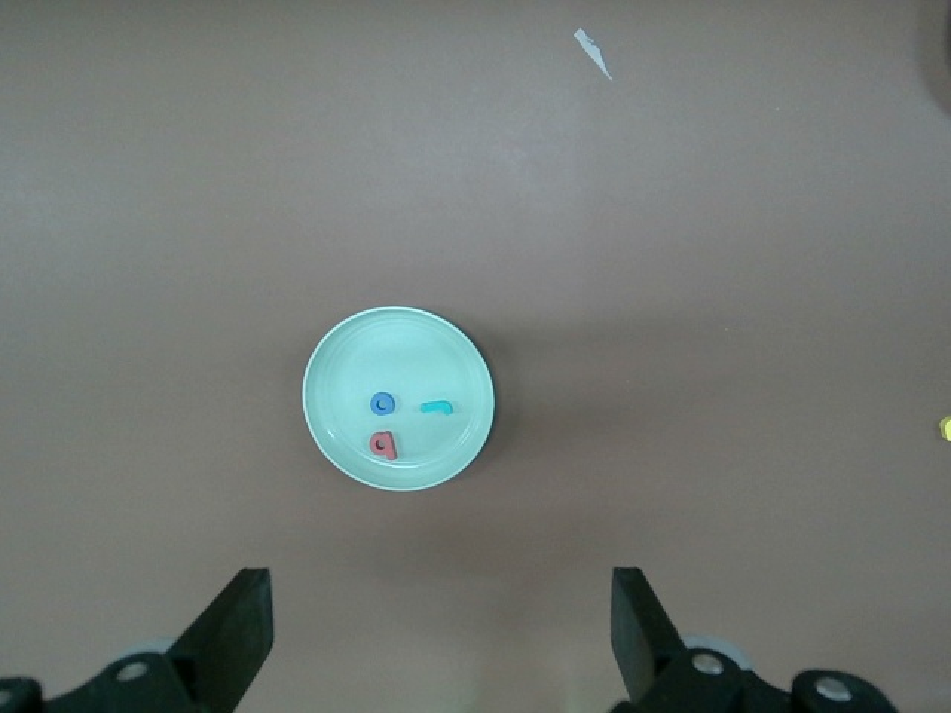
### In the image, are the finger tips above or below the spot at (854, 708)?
above

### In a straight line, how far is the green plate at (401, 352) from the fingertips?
0.449 m

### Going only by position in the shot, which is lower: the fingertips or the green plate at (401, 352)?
the fingertips

